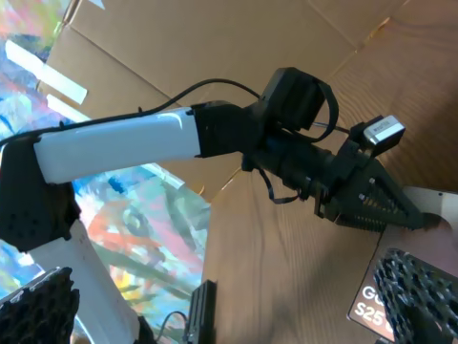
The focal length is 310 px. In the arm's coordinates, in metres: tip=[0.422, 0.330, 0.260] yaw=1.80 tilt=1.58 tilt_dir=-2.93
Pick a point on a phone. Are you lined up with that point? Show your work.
Phone: pixel (446, 225)
Going straight down, the gripper lands: below the picture
Gap right in the picture ≈ 0.073 m
Gap up in the picture ≈ 0.195 m
Picture right, in the arm's axes = (cos(yaw), sin(yaw)) = (cos(1.80), sin(1.80)) = (-0.227, 0.974)
Picture up, in the arm's axes = (-sin(yaw), cos(yaw)) = (-0.974, -0.227)
Move = gap right × picture right + gap up × picture up = 0.073 × (-0.227, 0.974) + 0.195 × (-0.974, -0.227) = (-0.207, 0.027) m
New position = tip + move = (0.422, 0.330) + (-0.207, 0.027) = (0.215, 0.357) m
Length of the move = √((-0.207)² + 0.027²) = 0.209 m
Lined up (within 0.02 m)? 0.209 ≥ 0.02, so no
